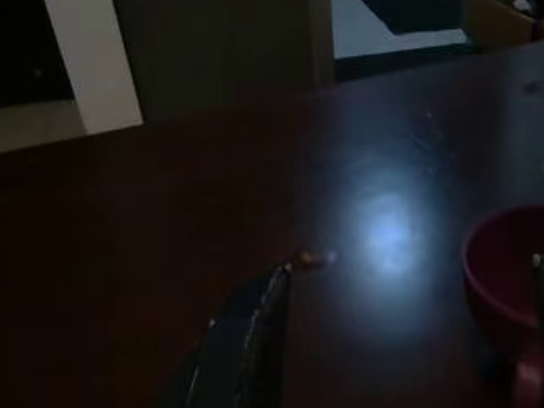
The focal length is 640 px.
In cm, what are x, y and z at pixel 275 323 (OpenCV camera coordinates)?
(0.1, 1.8, 9.5)

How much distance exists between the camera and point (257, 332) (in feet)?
0.28

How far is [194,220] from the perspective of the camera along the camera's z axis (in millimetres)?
464

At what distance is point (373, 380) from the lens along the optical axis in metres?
0.31

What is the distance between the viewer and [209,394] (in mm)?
77

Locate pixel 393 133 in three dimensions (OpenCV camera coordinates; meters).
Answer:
(0.108, -0.063, 0.555)

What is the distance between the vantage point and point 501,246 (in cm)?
31.8

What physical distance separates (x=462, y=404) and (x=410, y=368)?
0.111ft

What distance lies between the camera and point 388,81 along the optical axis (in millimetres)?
655

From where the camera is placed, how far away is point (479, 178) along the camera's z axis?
1.559 ft

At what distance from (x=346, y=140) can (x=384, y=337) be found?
245 mm

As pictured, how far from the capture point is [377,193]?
1.546ft

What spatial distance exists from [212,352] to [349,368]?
25.4 centimetres

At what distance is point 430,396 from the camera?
0.30 meters

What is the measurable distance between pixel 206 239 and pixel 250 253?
37 millimetres

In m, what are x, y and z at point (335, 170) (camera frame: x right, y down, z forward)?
(0.052, -0.027, 0.508)

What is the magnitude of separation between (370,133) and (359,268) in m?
0.20
